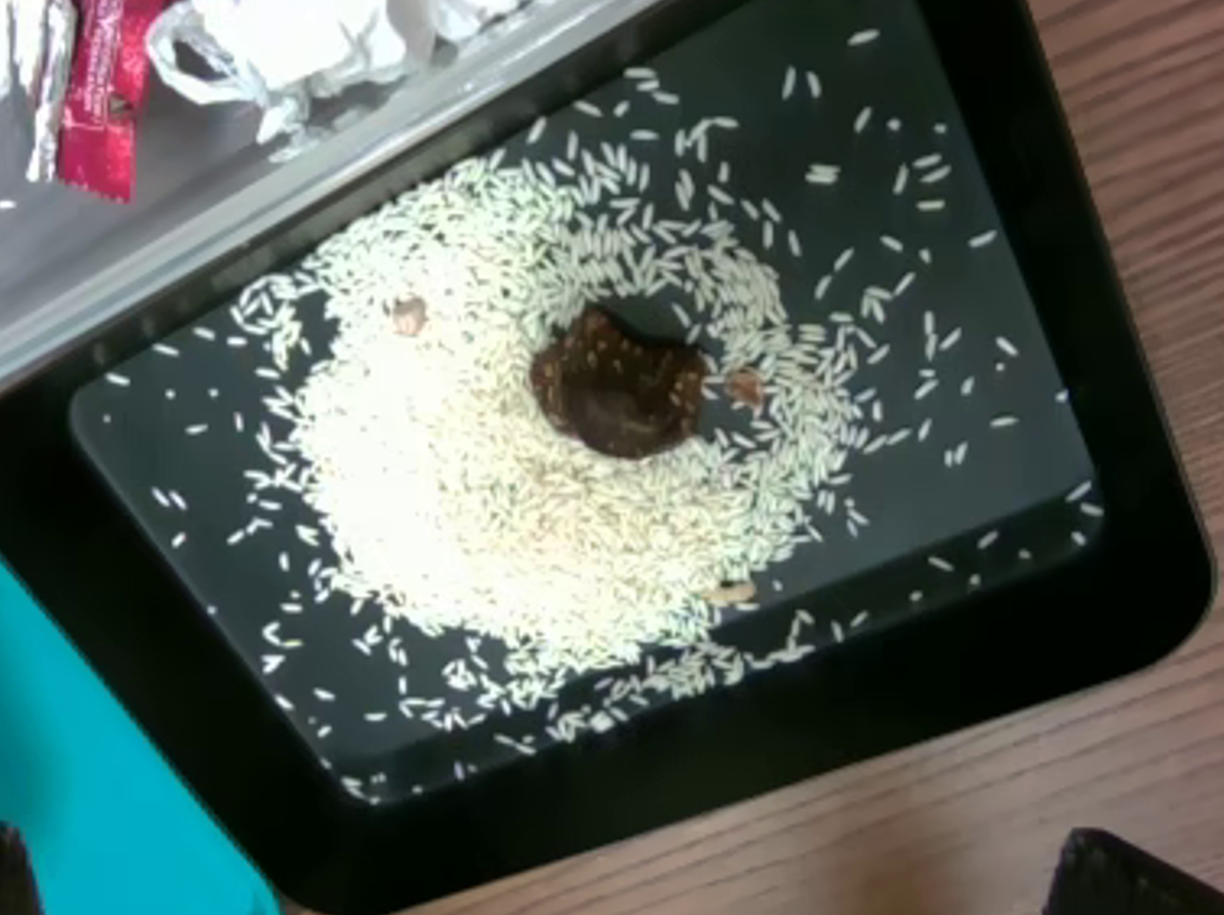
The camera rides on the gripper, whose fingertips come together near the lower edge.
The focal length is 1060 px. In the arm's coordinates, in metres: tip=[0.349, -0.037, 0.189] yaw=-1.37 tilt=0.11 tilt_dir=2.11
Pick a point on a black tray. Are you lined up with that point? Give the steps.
Black tray: pixel (939, 670)
Going straight down, the gripper lands at: (617, 298)
Offset right in the image ~ 0.092 m
Offset up in the image ~ -0.095 m
Image right, in the arm's axes = (cos(yaw), sin(yaw)) = (cos(-1.37), sin(-1.37)) = (0.199, -0.980)
Image up, in the arm's axes = (-sin(yaw), cos(yaw)) = (0.980, 0.199)
Move = offset right * image right + offset up * image up = 0.092 * (0.199, -0.980) + (-0.095) * (0.980, 0.199) = (-0.075, -0.109) m
New position = tip + move = (0.349, -0.037) + (-0.075, -0.109) = (0.274, -0.146) m
Length of the move = sqrt((-0.075)**2 + (-0.109)**2) = 0.132 m
Lined up (within 0.02 m)? 0.132 >= 0.02, so no
